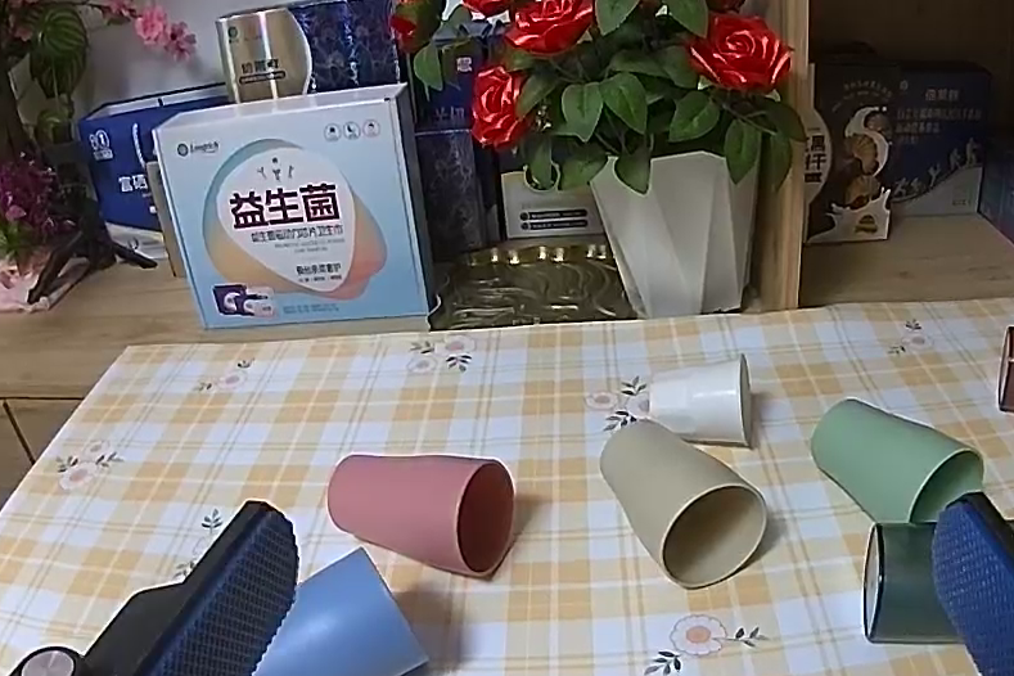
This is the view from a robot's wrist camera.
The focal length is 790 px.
To bring the beige cup at [683, 491] to the horizontal middle of the image, push it to the left.
To place the beige cup at [683, 491] at the green cup at [889, 463], the robot would have to move it horizontally to the right in the image.
For the beige cup at [683, 491] to end up where the white cup at [704, 405] is, the camera-frame move is 2 cm right, 3 cm up and 11 cm forward.
For horizontal centring in the image, the blue cup at [347, 636] has to move to the right.
